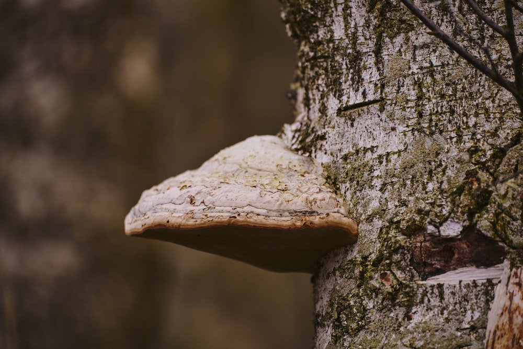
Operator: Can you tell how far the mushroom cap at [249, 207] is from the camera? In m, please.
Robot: approximately 0.473 m
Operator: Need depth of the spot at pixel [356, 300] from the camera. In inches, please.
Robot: approximately 19.5 in
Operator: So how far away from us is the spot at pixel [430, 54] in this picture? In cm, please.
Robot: approximately 50.3 cm
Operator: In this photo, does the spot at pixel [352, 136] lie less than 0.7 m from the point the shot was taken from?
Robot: yep
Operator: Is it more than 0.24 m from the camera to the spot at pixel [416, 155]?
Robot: yep
